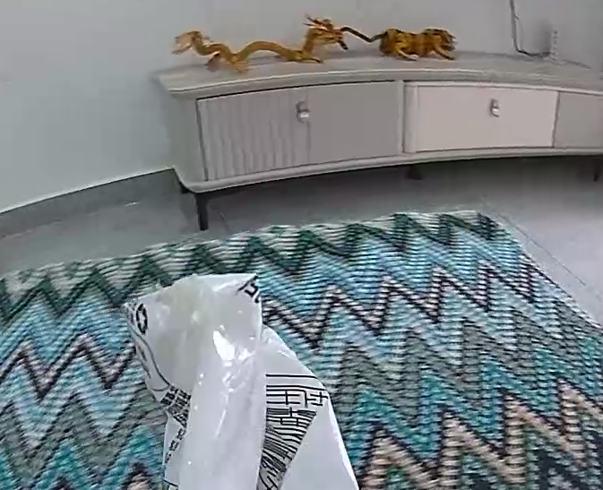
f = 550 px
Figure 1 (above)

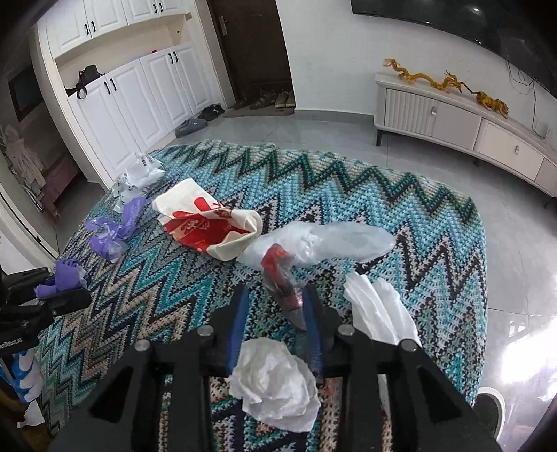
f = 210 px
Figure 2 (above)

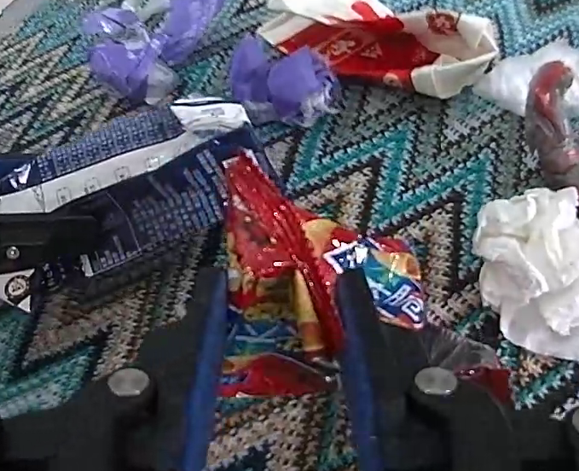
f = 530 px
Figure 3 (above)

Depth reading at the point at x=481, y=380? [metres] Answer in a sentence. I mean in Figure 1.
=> The depth is 0.32m.
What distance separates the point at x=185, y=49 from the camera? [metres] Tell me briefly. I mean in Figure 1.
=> About 1.41m from the camera.
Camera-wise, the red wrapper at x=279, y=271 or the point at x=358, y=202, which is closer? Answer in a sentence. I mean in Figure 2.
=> The red wrapper at x=279, y=271 is closest.
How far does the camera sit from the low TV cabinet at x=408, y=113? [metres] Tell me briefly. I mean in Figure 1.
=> Approximately 1.57m.
